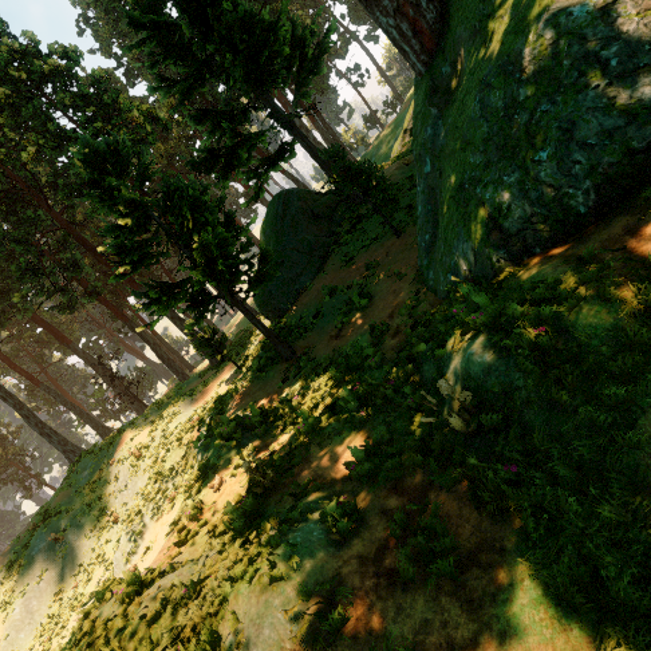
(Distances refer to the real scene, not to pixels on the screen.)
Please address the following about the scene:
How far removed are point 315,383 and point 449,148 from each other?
634 centimetres

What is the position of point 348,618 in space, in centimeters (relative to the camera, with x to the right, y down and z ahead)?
(23, 318, 490)

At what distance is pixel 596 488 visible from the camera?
369 centimetres

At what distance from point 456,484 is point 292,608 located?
95.0 inches

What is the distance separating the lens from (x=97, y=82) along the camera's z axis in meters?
23.1

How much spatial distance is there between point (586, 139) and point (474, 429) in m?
4.04

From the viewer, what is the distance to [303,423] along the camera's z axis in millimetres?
9370

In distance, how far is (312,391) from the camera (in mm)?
10858

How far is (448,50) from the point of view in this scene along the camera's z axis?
10.4 meters

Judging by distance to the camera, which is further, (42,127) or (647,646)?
(42,127)

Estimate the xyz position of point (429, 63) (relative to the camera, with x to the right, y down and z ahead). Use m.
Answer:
(2.72, -6.97, 11.29)

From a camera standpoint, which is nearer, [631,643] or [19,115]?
[631,643]

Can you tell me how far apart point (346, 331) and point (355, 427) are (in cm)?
448

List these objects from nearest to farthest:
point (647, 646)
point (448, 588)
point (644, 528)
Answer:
point (647, 646) → point (644, 528) → point (448, 588)

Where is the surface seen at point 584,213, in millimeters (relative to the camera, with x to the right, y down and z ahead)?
(3490, -1536, 6079)

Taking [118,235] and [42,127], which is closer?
[118,235]

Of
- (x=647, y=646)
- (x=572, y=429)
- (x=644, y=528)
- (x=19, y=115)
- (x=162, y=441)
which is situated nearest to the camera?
(x=647, y=646)

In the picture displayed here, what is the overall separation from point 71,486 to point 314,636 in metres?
25.8

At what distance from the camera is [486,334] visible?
19.3 ft

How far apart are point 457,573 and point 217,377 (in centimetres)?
2254

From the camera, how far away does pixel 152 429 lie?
22817mm

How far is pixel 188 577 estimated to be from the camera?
7.51 m

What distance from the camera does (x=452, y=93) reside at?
10380mm
